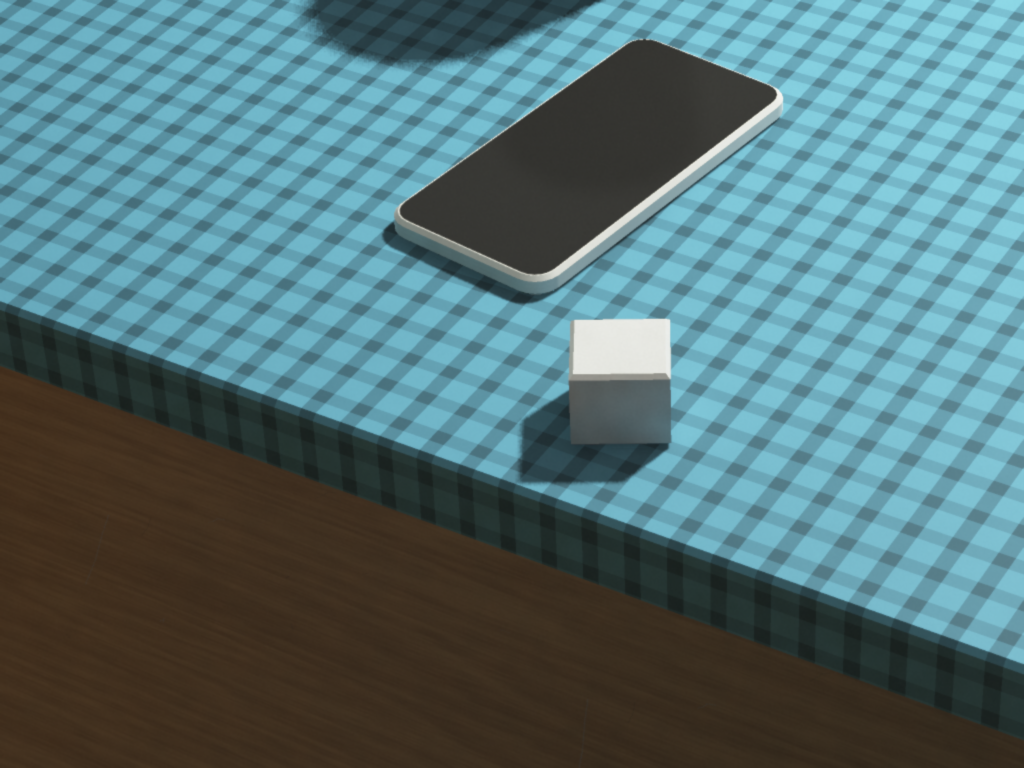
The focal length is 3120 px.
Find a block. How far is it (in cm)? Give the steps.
Location: (620, 381)
Edges: (620, 320), (620, 443)
Size in the image = 443 − 320 = 123 px
Physical size ≈ 3.9 cm
Depth = focal length × physical size / size in the image = 3120 × 3.9 / 123 = 98.9 cm
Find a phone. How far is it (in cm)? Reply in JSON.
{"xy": [588, 165], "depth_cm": 110.2}
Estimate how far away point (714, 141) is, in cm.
111.1
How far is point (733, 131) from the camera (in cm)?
111.5
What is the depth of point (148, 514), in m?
2.019
